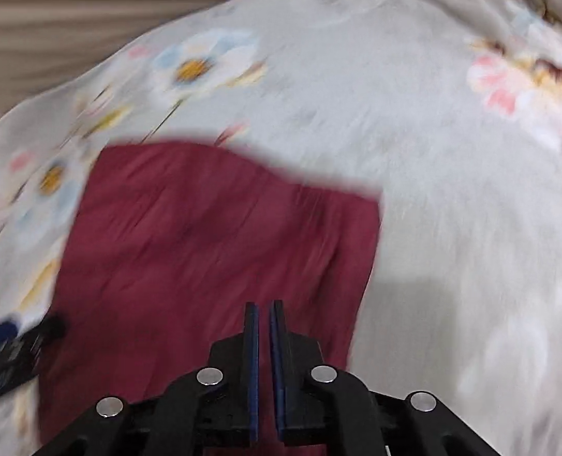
* **the point at (40, 94) distance from viewpoint:** 21 inches.
* **direct distance the point at (40, 94)–the point at (529, 175):** 35 inches.
* **closer: the point at (529, 175) or the point at (251, 91):** The point at (529, 175).
* **the point at (501, 169) camera distance:** 10 inches.
* **less depth (the point at (470, 234) vs the point at (283, 107)):** The point at (470, 234).
* **the point at (448, 47) range from camera:** 13 inches.
